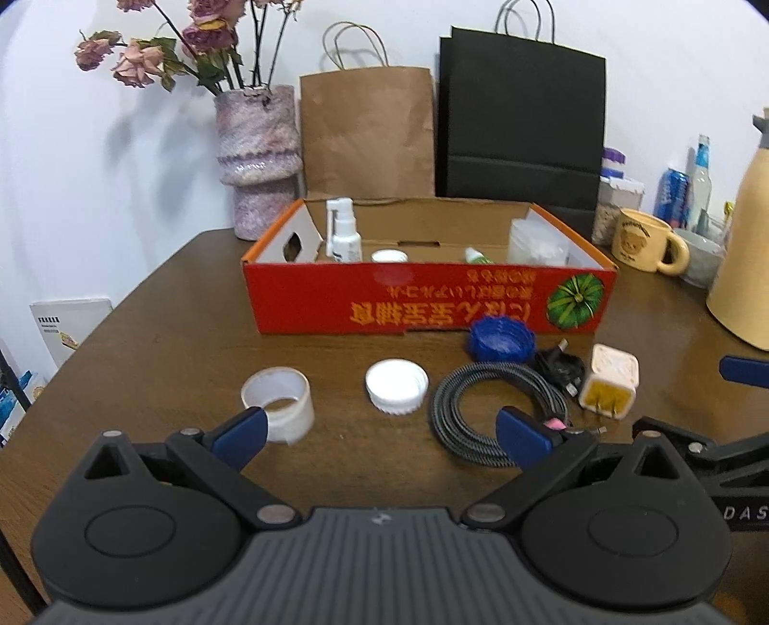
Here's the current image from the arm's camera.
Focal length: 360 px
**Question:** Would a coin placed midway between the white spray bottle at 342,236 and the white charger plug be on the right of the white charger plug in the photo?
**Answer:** no

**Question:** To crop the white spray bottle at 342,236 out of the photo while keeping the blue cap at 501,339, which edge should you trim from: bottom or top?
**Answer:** top

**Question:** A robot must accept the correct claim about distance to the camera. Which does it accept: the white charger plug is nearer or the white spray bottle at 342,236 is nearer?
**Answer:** the white charger plug is nearer

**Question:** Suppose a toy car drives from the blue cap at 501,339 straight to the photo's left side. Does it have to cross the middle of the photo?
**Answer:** yes

